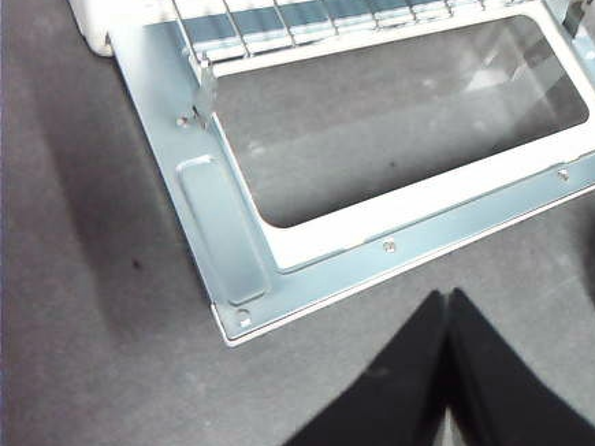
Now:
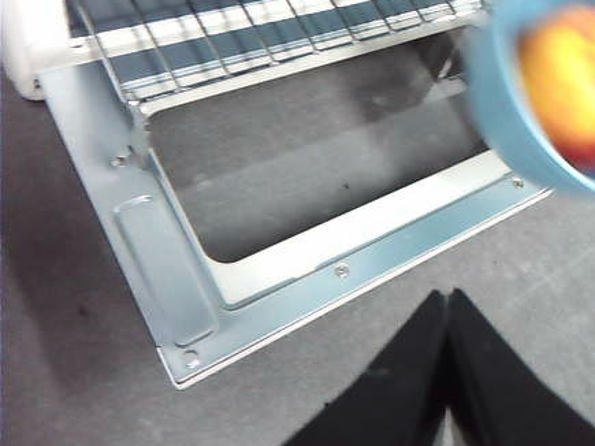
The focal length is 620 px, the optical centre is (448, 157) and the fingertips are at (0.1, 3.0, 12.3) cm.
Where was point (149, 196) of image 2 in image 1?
[210, 157]
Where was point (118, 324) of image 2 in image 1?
[170, 280]
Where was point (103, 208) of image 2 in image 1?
[166, 165]
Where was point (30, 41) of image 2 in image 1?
out of view
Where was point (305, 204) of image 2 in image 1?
[353, 179]
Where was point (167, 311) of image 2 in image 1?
[223, 269]
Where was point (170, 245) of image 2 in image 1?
[228, 206]
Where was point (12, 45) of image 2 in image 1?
[87, 1]
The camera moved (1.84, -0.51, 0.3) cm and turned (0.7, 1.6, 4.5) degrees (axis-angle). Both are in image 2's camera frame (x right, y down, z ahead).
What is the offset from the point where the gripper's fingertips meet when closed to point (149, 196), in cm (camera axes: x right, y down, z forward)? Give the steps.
Match in image 1: (210, 157)
Lens distortion: small
Without the rotation = (210, 157) rotated by (-0.7, -1.6, -4.5) degrees = (191, 184)
Disparity in x = 191 - 149 = 42 px
Pixels from centre = 191 - 448 = -257 px
Depth = (focal length * move right - pixels from centre * move ahead) / disparity = (620 * 1.84 - (-257) * 0.3) / 42 = (1140.8 - (-77.1)) / 42 = 1217.9 / 42 = 29.0 cm
Right of the camera = (x - centre x) * depth / focal length = (149 - 448) * 29.0 / 620 = -14.0 cm
Down from the camera = (y - centre y) * depth / focal length = (196 - 157) * 29.0 / 620 = 1.8 cm
From the fingertips = (right, down, depth) - fingertips = (-14.0, 1.8, 29.0) - (0.1, 3.0, 12.3) = (-14.1, -1.2, 16.7) cm
If I closed now, would that point be between the fingertips? no
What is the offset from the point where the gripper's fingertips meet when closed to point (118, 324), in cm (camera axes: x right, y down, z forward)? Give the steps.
Match in image 1: (170, 280)
Lens distortion: small
Without the rotation = (170, 280) rotated by (-0.7, -1.6, -4.5) degrees = (159, 312)
Disparity in x = 159 - 118 = 41 px
Pixels from centre = 159 - 448 = -289 px
Depth = (focal length * move right - pixels from centre * move ahead) / disparity = (620 * 1.84 - (-289) * 0.3) / 41 = (1140.8 - (-86.7)) / 41 = 1227.5 / 41 = 29.9 cm
Right of the camera ~ -15.7 cm
Down from the camera ~ 8.1 cm
From the fingertips = (right, down, depth) - fingertips = (-15.7, 8.1, 29.9) - (0.1, 3.0, 12.3) = (-15.8, 5.1, 17.6) cm
If I closed now, would that point be between the fingertips? no
